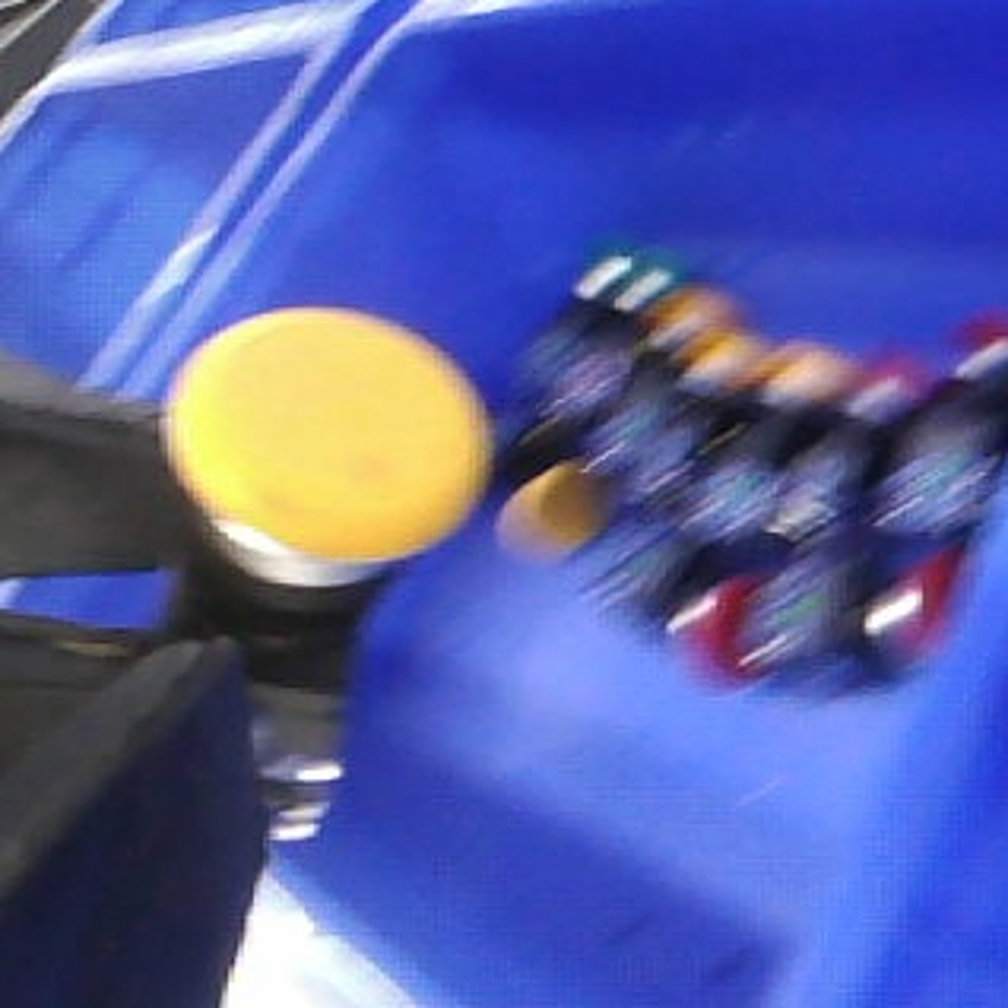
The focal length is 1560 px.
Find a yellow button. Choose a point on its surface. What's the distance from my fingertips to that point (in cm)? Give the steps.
Where the fingertips would meet: at (740, 740), depth ~ 11.7 cm
Yellow button: at (324, 429), depth ~ 19.2 cm
Forward = object depth - fingertip depth = 19.2 - 11.7 = 7.5 cm
Right of the fingertips ~ -4.9 cm
Down from the fingertips ~ -1.8 cm
Total distance = sqrt(forward**2 + right**2 + down**2) = sqrt(7.5**2 + (-4.9)**2 + (-1.8)**2) = 9.1 cm
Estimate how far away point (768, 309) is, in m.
0.655
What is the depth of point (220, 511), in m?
0.183
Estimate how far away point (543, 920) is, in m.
0.529
